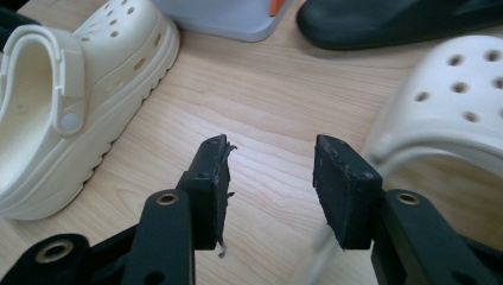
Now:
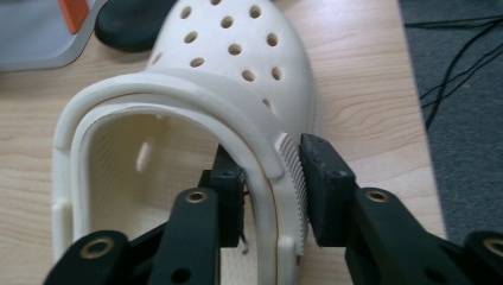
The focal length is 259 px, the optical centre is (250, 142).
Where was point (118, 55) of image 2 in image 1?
[306, 46]
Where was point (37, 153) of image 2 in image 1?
[225, 113]
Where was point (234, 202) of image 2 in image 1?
on the gripper
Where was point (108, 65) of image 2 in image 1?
[296, 54]
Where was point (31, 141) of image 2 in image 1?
[220, 101]
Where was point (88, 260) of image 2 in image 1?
on the gripper
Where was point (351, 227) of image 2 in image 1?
on the gripper
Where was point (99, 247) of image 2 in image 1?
on the gripper
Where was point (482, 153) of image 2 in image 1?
out of view
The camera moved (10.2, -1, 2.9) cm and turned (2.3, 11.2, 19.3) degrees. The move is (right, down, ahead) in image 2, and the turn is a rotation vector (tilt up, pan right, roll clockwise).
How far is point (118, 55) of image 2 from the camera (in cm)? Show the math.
Match in image 1: (306, 46)
Lens distortion: small
Without the rotation = (306, 46) rotated by (-2.3, -11.2, -19.3) degrees = (223, 54)
Disparity in x = 223 - 118 = 105 px
Pixels from centre = 223 - 250 = -27 px
Depth = (focal length · move right - pixels from centre · move ahead) / disparity = (259 · 10.2 - (-27) · 2.9) / 105 = (2641.8 - (-78.3)) / 105 = 2720.1 / 105 = 25.9 cm
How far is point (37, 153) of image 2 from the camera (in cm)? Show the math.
Match in image 1: (225, 113)
Lens distortion: small
Without the rotation = (225, 113) rotated by (-2.3, -11.2, -19.3) degrees = (166, 141)
Disparity in x = 166 - 37 = 129 px
Pixels from centre = 166 - 250 = -84 px
Depth = (focal length · move right - pixels from centre · move ahead) / disparity = (259 · 10.2 - (-84) · 2.9) / 129 = (2641.8 - (-243.6)) / 129 = 2885.4 / 129 = 22.4 cm
